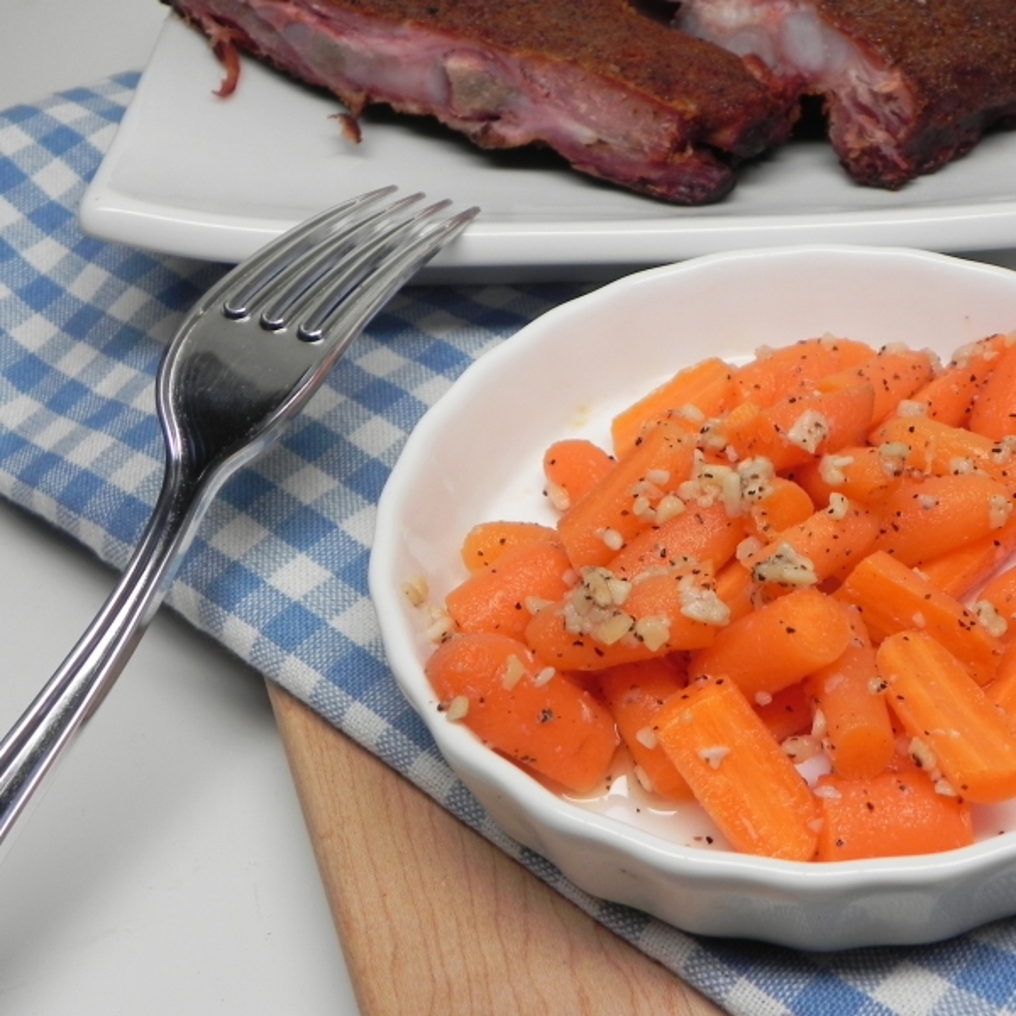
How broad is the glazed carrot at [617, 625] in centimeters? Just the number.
1.5
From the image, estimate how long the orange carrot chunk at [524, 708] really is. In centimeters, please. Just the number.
3.3
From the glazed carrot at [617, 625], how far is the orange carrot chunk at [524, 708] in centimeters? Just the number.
2.0
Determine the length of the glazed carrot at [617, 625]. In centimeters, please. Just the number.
3.2
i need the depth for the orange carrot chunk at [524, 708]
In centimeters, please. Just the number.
31.2
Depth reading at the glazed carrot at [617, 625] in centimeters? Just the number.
31.3
